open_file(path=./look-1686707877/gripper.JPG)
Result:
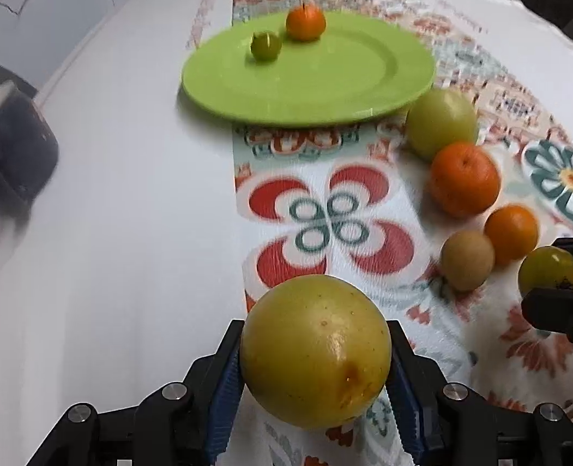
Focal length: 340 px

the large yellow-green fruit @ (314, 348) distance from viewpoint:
3.3in
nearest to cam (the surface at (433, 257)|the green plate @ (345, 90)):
The surface at (433, 257)
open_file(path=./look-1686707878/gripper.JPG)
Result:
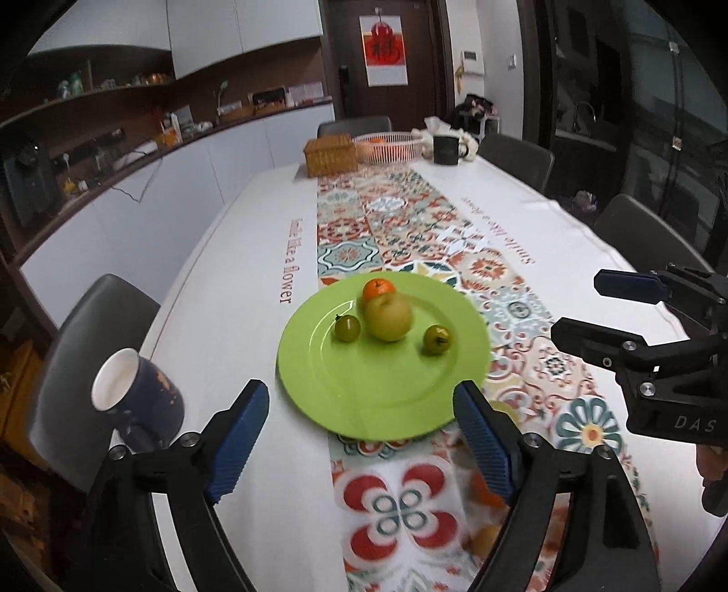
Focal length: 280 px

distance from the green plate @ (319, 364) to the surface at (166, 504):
9.1in
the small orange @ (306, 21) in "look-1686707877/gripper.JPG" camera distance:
11.0in
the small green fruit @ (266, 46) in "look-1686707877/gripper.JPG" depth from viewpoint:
10.5in
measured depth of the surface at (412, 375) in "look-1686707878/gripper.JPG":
10.5in
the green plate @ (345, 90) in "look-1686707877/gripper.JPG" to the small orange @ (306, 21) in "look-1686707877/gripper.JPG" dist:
4.1in
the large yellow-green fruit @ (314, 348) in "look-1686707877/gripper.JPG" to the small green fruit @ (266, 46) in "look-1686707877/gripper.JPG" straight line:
10.7in
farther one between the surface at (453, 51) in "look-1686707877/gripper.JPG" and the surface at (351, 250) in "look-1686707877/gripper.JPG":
The surface at (453, 51) in "look-1686707877/gripper.JPG"
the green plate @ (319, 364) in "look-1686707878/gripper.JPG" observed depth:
11.1in
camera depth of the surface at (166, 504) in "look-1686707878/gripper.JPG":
7.0in
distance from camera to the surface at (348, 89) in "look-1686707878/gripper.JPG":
67.9in
